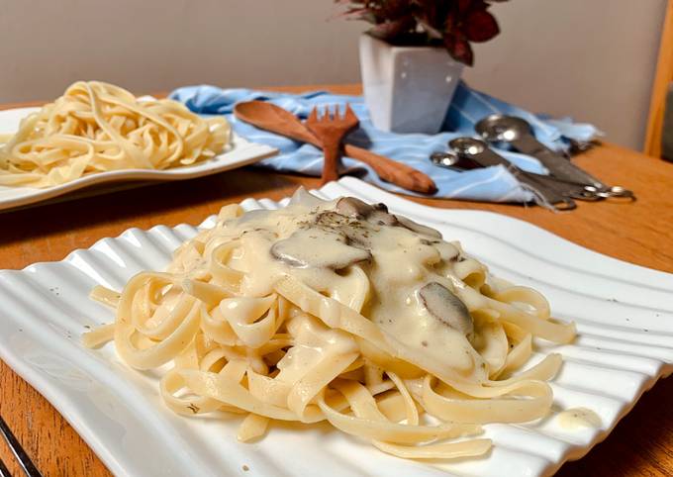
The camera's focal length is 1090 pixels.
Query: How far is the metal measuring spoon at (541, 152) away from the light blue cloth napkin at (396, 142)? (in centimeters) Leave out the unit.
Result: 11.8
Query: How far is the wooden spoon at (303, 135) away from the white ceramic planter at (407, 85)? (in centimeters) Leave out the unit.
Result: 10.6
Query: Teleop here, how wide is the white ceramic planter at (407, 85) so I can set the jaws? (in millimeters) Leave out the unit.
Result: 85
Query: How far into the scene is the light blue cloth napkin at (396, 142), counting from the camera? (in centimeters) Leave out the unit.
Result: 89.9
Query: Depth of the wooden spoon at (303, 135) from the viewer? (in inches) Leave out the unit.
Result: 34.2
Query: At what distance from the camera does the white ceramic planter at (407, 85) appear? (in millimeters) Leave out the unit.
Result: 912
